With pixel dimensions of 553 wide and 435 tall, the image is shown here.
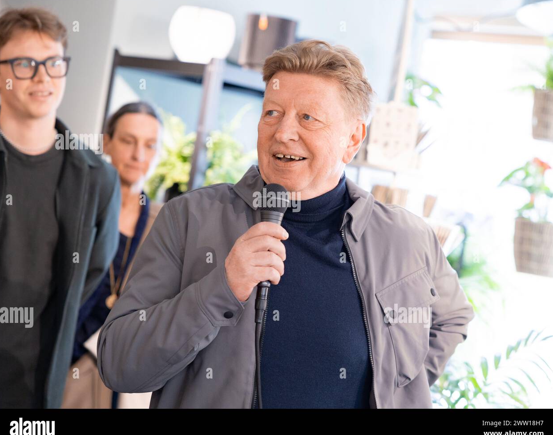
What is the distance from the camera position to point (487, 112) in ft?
11.5

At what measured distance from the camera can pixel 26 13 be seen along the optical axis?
6.77 feet

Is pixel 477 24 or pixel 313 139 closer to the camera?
pixel 313 139

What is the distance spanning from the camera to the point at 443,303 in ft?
4.92

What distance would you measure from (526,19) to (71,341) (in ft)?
8.11

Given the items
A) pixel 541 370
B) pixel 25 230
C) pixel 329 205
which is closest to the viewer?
pixel 329 205

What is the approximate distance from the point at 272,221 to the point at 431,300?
0.50 meters

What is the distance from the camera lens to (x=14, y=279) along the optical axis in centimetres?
197

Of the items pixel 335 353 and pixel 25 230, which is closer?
pixel 335 353

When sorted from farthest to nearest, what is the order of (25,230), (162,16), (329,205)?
1. (162,16)
2. (25,230)
3. (329,205)

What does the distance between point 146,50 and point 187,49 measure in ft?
1.22

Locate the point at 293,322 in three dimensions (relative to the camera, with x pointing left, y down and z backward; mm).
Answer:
(-35, 217, -1207)

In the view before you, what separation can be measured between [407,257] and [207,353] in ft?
1.75

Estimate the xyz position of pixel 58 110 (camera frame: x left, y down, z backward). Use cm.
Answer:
(130, -64, -348)

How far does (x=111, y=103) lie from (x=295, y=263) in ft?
8.13

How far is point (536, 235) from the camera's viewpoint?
8.82ft

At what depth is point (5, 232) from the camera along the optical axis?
77.7 inches

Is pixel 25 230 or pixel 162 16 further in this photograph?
pixel 162 16

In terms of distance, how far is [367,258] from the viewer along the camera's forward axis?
1313 millimetres

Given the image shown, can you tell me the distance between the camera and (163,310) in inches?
44.2

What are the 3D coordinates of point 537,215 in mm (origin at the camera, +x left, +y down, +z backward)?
(-1215, -11, -2716)

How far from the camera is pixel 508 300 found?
9.52ft

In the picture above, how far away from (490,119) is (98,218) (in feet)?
7.80
